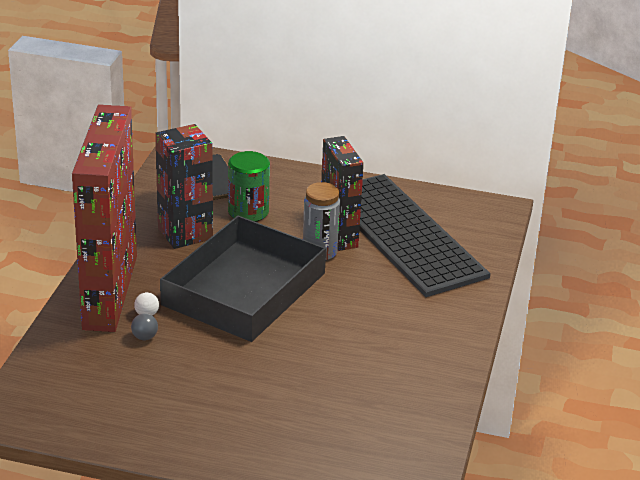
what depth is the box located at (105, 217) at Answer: 226 cm.
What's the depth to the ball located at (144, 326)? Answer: 234 cm.
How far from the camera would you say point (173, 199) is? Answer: 253 cm.
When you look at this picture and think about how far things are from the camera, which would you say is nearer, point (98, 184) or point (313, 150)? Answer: Point (98, 184).
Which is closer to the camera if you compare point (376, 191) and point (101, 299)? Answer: Point (101, 299).
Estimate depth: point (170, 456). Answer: 215 cm.
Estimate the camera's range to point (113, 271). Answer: 233 cm.
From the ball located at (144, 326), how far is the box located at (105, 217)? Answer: 20 cm.
